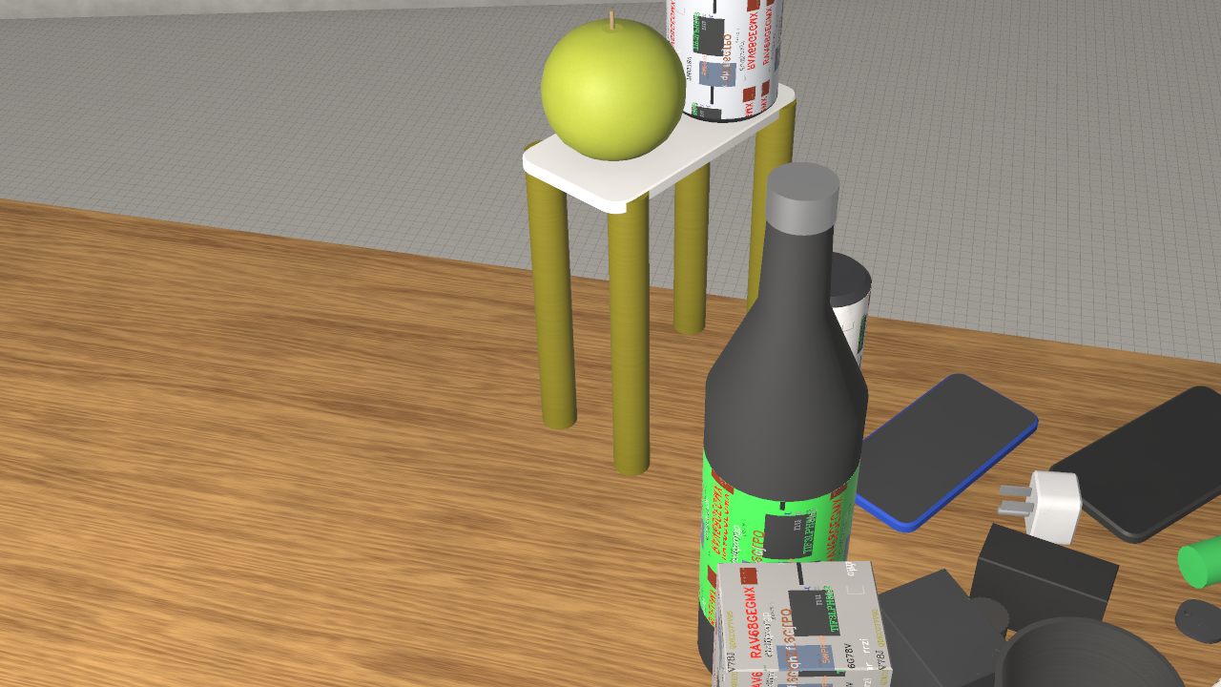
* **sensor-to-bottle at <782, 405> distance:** 0.61 m
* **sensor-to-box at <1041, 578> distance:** 0.73 m
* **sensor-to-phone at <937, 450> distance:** 0.86 m
